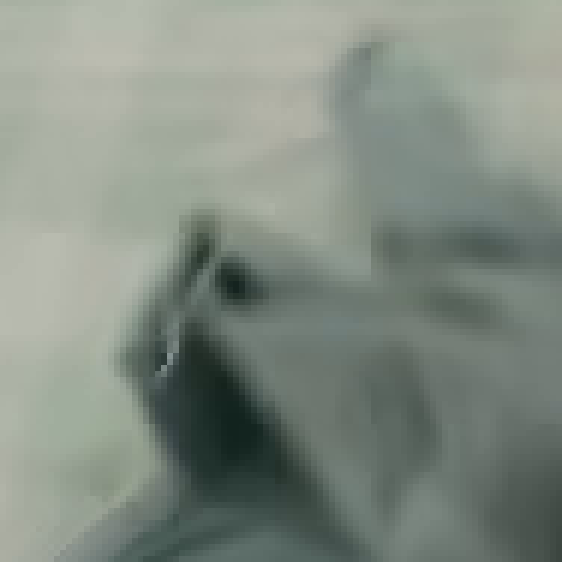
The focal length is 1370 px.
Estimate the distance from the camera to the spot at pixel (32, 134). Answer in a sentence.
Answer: The image puts the spot at pixel (32, 134) at a depth of 430 millimetres.
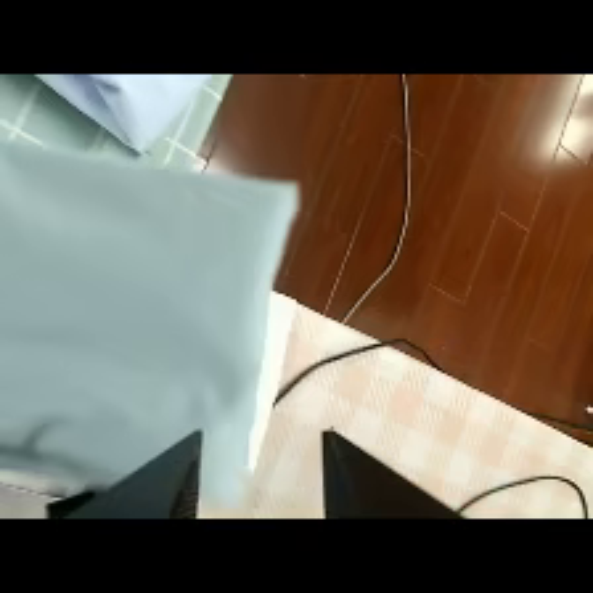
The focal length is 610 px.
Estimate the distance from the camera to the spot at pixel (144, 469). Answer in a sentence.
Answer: The image puts the spot at pixel (144, 469) at a depth of 158 millimetres.
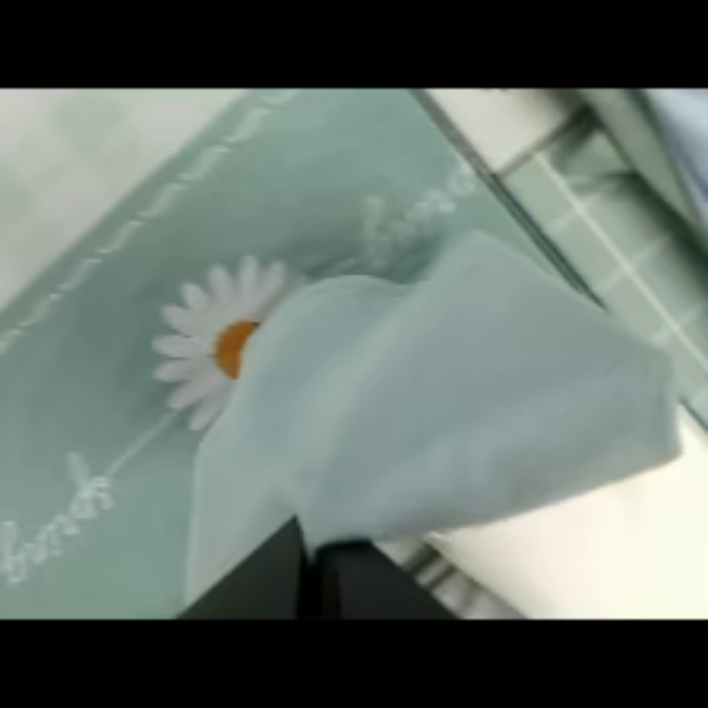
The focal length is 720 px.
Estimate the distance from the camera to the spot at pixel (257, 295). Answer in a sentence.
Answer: The image puts the spot at pixel (257, 295) at a depth of 497 millimetres.
